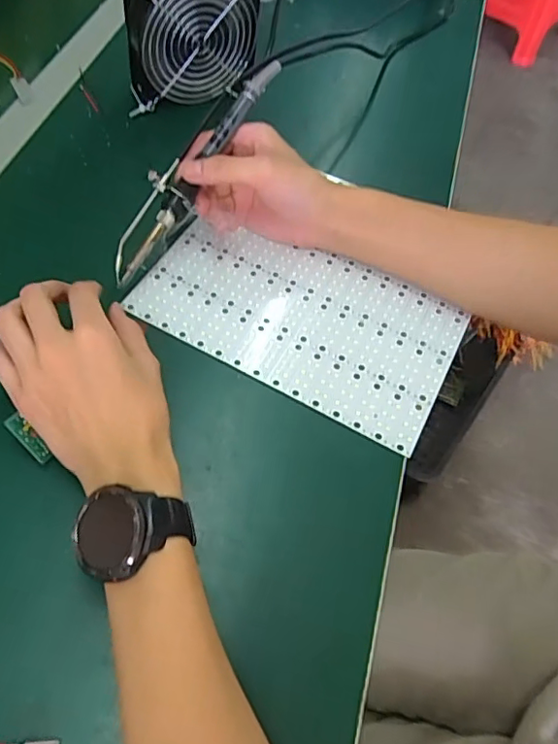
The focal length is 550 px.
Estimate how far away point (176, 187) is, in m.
0.417
